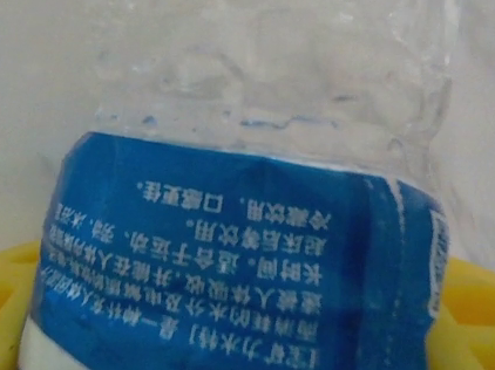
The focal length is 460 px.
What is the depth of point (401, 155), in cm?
13.5
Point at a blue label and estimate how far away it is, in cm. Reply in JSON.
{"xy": [205, 274], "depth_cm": 5.1}
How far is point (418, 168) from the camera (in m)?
0.138
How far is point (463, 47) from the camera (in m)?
0.153
